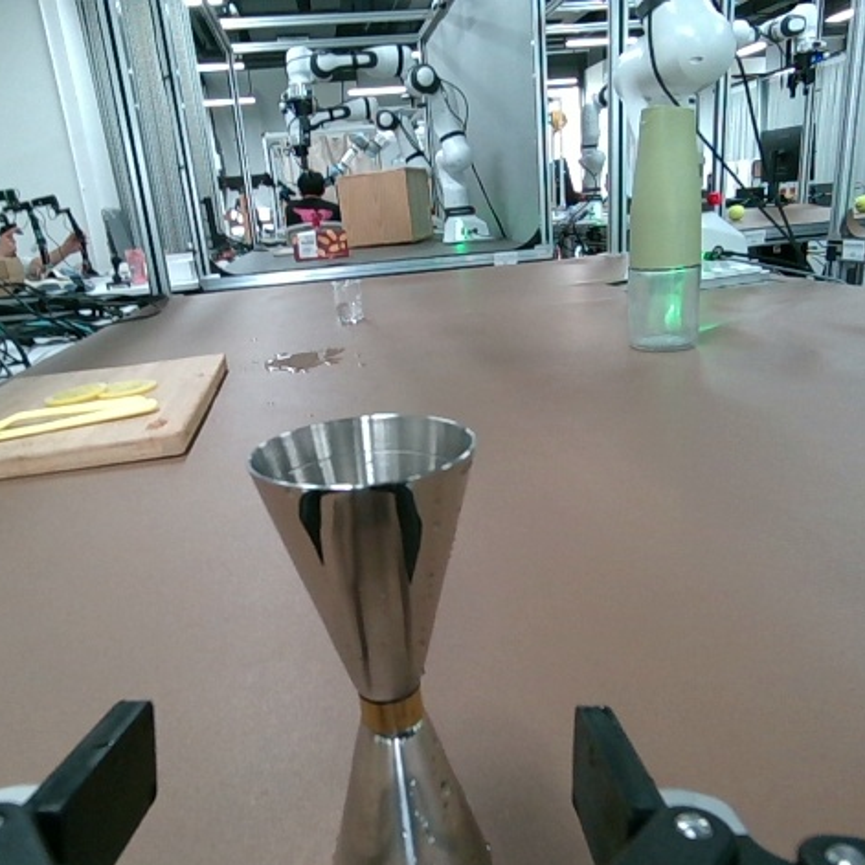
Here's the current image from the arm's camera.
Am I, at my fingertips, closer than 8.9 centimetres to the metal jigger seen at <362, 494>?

Yes.

